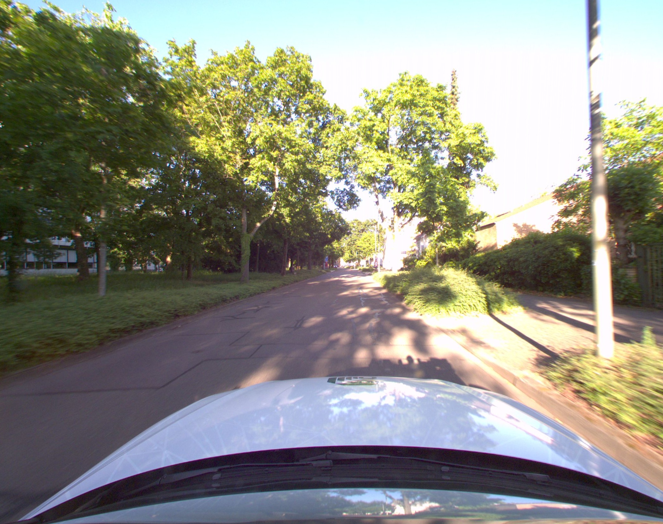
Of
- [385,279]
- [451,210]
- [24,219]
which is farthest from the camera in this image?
[385,279]

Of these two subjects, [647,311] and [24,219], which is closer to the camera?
[647,311]

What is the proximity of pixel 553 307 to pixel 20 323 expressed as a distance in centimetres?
1178

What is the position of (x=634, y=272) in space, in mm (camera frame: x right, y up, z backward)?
(8197, -278, -7672)

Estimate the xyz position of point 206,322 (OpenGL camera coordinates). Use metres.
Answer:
(-3.60, -1.75, -9.00)

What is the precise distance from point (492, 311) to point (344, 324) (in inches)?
166

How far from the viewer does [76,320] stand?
20.5 ft

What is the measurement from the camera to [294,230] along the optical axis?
30362mm

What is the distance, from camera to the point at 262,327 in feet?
24.8

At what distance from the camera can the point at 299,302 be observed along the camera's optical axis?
12810mm

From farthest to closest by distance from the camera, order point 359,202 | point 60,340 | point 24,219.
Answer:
point 359,202 > point 24,219 > point 60,340

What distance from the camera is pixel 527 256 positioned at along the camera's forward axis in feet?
38.3

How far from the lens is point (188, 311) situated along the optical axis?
9.65 m

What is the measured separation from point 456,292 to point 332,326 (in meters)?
3.87

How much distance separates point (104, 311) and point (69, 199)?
6660 mm

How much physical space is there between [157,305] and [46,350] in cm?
315

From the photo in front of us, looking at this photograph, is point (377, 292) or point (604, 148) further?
point (377, 292)

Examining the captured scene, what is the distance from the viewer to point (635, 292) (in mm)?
7619

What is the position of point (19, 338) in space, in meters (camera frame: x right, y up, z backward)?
(-4.75, -1.16, -4.90)

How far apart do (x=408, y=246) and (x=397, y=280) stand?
207 ft

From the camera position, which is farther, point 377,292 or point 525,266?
point 377,292

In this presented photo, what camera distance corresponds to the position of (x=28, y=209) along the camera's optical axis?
33.0 feet

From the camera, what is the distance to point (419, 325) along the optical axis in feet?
24.5
